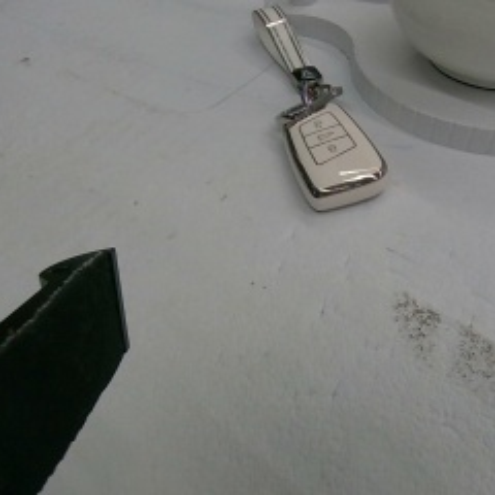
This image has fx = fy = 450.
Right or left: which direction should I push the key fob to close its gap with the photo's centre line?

left

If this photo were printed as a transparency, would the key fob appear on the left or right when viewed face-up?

right

